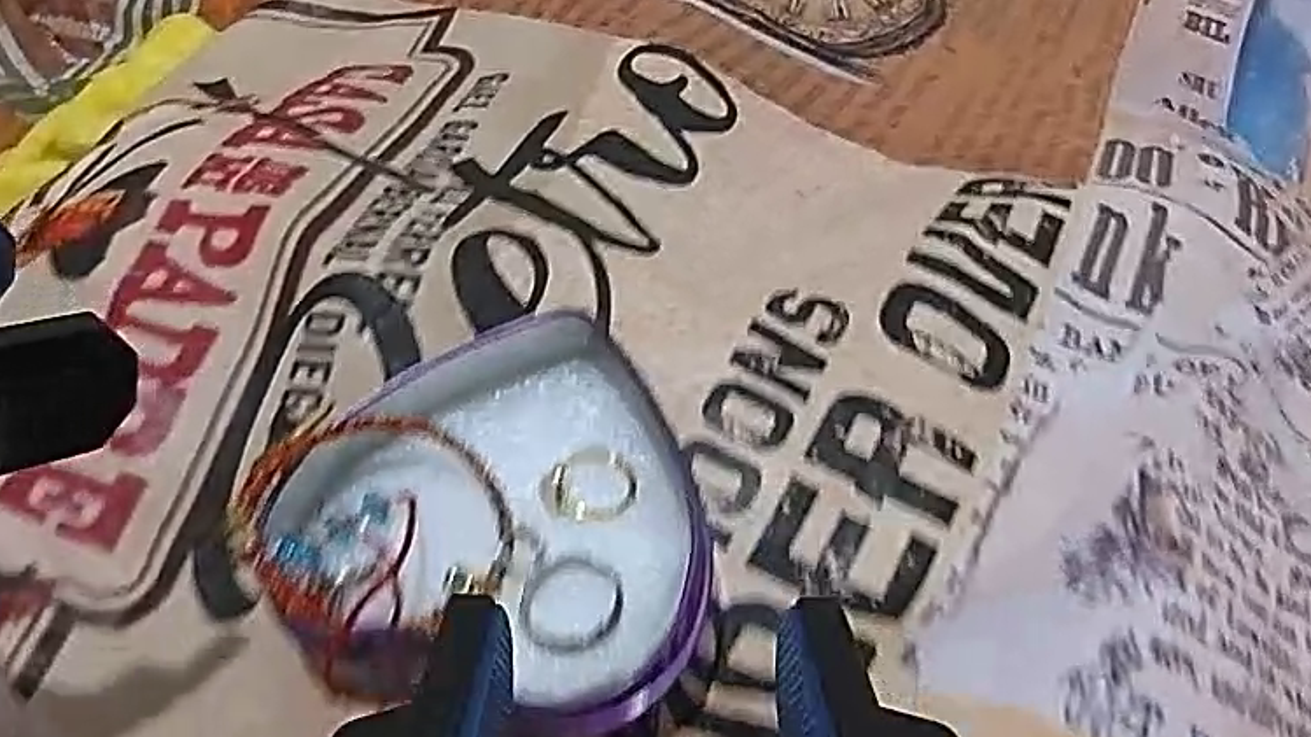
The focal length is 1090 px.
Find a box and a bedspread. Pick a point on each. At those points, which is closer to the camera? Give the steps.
Box: pixel (490, 489), depth ≈ 24.4 cm
Bedspread: pixel (1191, 436), depth ≈ 27.0 cm
Depths: 24.4 < 27.0
Answer: box
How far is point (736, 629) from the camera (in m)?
0.248
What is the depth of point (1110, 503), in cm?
25.7
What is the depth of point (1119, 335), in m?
0.312
